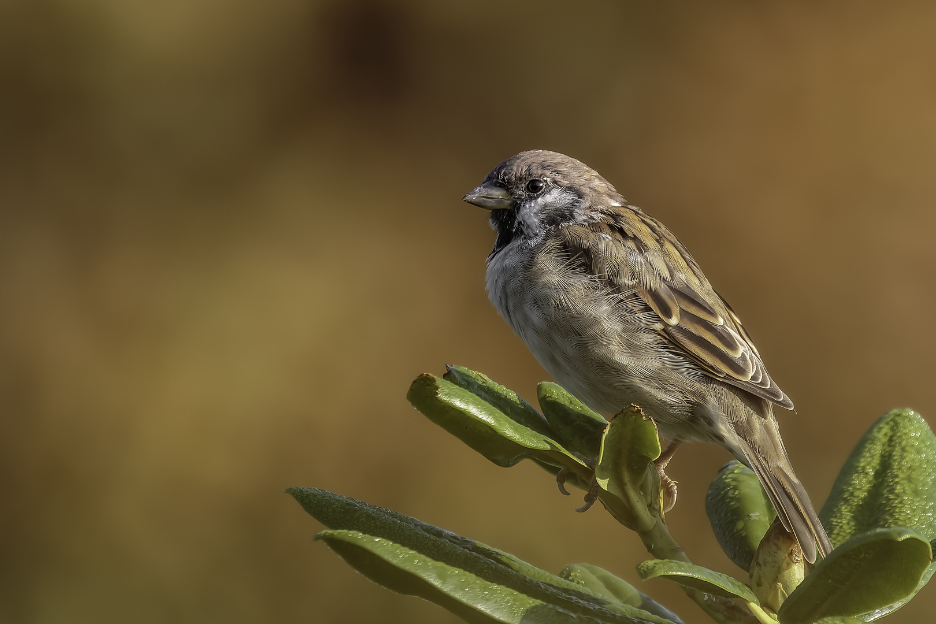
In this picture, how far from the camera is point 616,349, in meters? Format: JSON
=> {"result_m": 0.269}
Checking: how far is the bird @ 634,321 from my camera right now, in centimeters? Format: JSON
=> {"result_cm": 27.4}
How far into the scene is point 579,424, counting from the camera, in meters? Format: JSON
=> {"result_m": 0.205}
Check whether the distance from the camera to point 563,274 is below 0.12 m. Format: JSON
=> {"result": false}
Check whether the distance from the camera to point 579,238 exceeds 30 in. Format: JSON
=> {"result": false}
